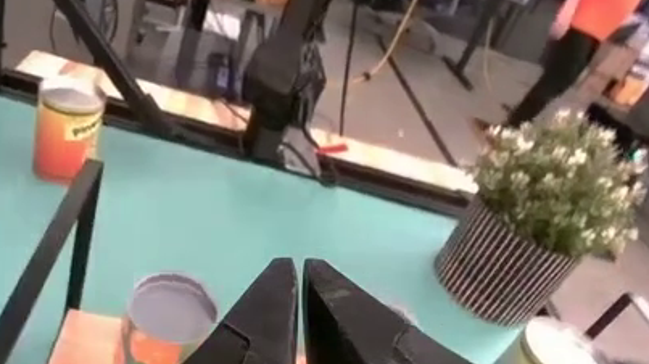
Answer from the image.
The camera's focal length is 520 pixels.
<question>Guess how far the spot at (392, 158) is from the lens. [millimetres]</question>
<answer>871</answer>
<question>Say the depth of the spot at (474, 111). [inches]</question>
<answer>157.7</answer>
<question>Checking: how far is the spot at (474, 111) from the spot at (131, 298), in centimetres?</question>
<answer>391.0</answer>
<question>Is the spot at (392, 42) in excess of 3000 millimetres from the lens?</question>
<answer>yes</answer>
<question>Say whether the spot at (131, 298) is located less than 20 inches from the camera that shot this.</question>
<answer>yes</answer>
